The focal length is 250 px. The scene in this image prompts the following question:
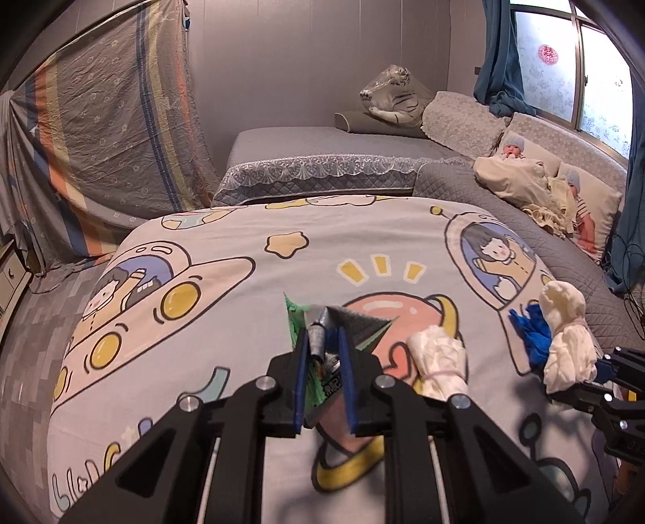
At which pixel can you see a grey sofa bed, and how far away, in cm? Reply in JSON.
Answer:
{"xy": [322, 149], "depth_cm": 115.4}

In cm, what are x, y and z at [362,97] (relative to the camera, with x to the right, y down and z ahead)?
(29.4, -122.9, 154.7)

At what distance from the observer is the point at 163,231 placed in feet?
1.13

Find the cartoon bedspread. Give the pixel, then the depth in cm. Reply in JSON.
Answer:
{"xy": [241, 250], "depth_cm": 29.3}

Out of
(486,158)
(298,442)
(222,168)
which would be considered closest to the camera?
(298,442)

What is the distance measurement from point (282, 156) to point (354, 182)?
35.4 cm

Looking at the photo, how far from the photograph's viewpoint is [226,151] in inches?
68.23

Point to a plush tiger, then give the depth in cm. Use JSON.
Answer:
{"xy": [391, 97], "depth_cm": 158.7}

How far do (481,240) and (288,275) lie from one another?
0.30 metres

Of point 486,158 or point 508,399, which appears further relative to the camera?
point 486,158

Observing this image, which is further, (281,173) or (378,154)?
(378,154)

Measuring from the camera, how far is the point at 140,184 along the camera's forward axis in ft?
3.82

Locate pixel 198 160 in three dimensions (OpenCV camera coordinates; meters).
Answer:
(-0.758, -0.635, 1.302)

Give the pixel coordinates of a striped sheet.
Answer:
[100,133]

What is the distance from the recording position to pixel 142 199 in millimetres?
1222

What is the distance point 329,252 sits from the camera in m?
0.29

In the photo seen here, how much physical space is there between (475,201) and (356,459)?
3.321ft

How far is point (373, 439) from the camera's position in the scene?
139 millimetres

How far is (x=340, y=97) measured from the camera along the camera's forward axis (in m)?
1.70

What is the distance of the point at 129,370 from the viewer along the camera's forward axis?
162 millimetres

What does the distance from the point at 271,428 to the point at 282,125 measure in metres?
2.06
